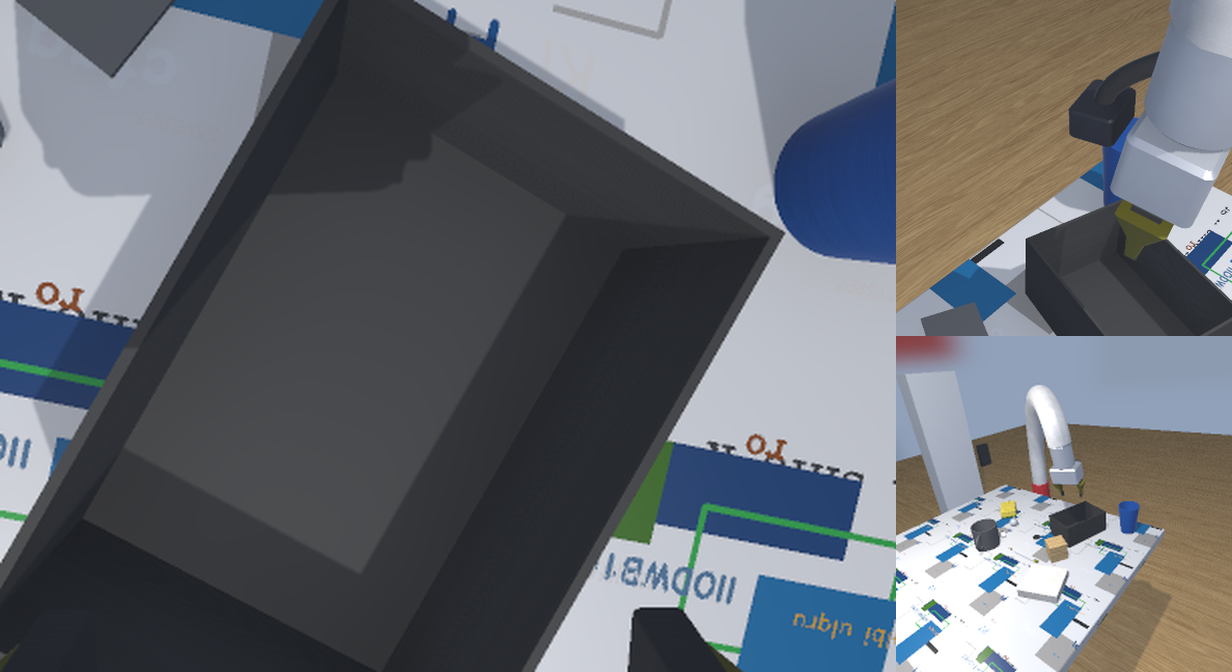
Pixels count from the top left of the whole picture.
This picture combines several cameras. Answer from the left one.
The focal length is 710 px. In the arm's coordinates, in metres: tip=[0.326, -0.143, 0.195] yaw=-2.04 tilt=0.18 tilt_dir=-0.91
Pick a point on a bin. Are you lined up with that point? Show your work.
Bin: pixel (378, 412)
Where the gripper would land: (326, 411)
Gap right in the picture ≈ 0.017 m
Gap up in the picture ≈ 0.000 m
Picture right, in the arm's axes = (cos(yaw), sin(yaw)) = (cos(-2.04), sin(-2.04)) = (-0.452, -0.892)
Picture up, in the arm's axes = (-sin(yaw), cos(yaw)) = (0.892, -0.452)
Move = gap right · picture right + gap up · picture up = 0.017 · (-0.452, -0.892) + 0.000 · (0.892, -0.452) = (-0.008, -0.015) m
Goal = tip + move = (0.326, -0.143) + (-0.008, -0.015) = (0.318, -0.158) m
Length of the move = √((-0.008)² + (-0.015)²) = 0.017 m
Lined up (within 0.02 m)? 0.017 < 0.02, so yes
